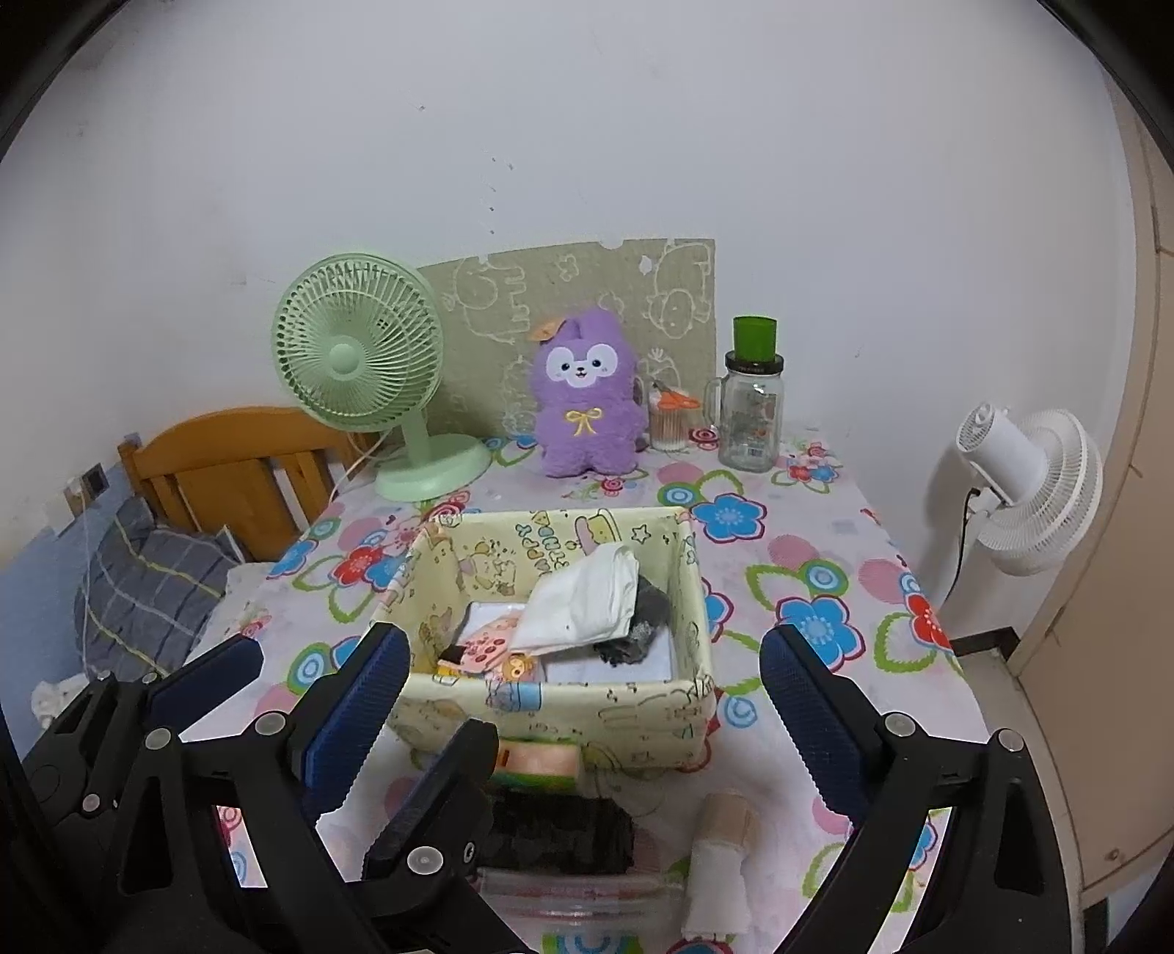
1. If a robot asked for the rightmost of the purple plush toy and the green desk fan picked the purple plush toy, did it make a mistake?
No
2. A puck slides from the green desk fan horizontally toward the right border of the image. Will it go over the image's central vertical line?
Yes
